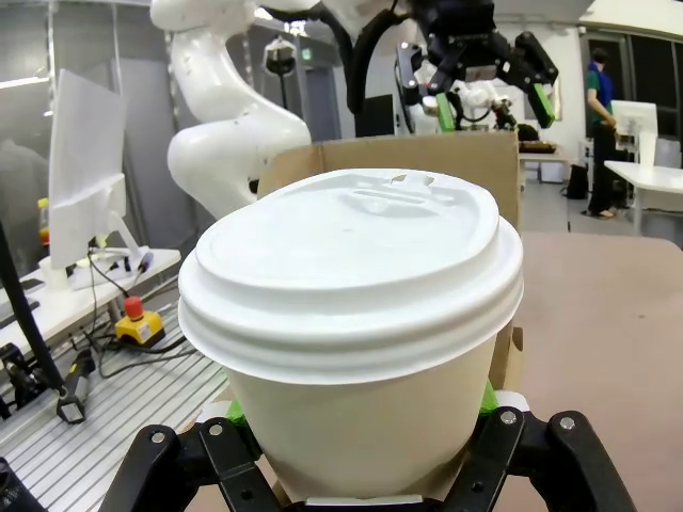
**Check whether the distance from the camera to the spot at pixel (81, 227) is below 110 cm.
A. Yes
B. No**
A

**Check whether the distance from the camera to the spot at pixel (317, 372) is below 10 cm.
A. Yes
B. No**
A

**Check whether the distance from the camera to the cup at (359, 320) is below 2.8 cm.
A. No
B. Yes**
A

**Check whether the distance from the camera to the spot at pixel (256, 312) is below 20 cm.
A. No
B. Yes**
B

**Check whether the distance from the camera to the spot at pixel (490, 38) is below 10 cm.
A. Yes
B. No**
B

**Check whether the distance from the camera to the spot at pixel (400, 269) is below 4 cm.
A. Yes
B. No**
B

